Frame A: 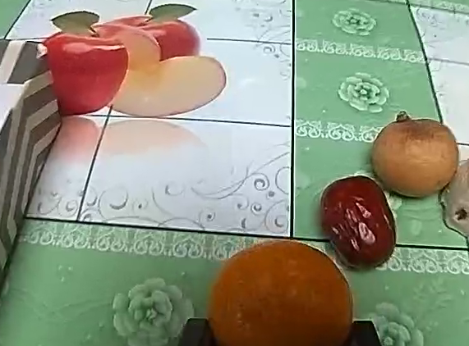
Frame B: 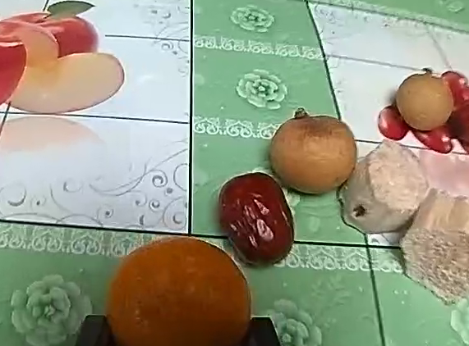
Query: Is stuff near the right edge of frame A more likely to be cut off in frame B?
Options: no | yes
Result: no
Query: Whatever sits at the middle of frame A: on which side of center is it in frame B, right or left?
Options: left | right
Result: left
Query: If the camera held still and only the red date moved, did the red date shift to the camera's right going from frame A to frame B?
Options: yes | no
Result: no
